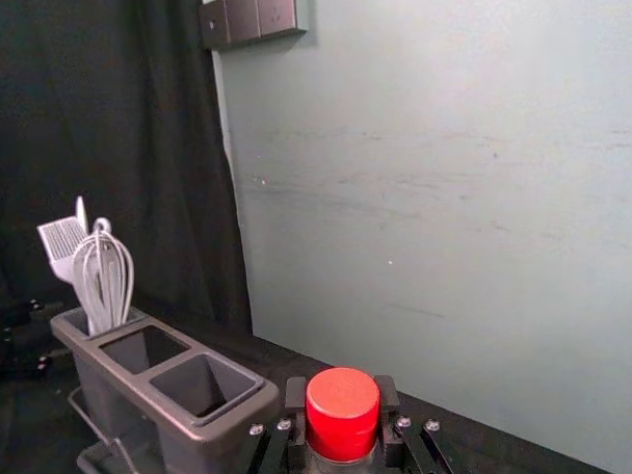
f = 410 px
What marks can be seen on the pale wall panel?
The panel has faint dark scuffs and scratches, along with a few small specks.
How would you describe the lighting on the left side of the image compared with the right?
Darker on the left
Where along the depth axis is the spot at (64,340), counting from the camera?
333mm.
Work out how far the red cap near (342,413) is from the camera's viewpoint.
125mm.
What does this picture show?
A gripper holds an object with a round red top beside a grey compartmented holder containing a whisk and another pale utensil, with a pale panel and black curtain behind.
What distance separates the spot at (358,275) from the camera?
861mm.
